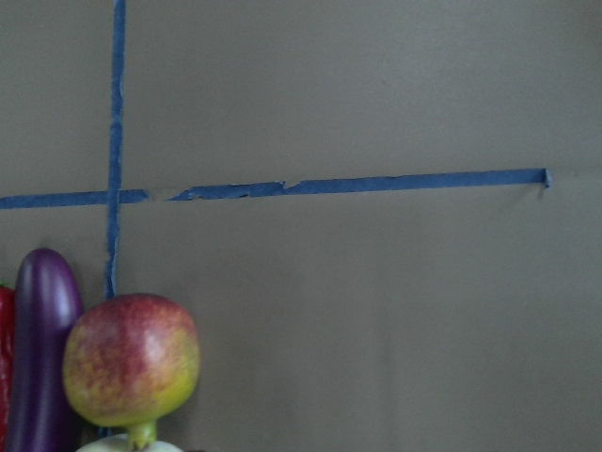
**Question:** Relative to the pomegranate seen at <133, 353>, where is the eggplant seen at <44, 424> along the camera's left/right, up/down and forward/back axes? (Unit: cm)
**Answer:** 6.9 to the left, then 5.4 down, then 3.5 forward

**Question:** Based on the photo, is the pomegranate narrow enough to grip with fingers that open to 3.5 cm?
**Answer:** nope

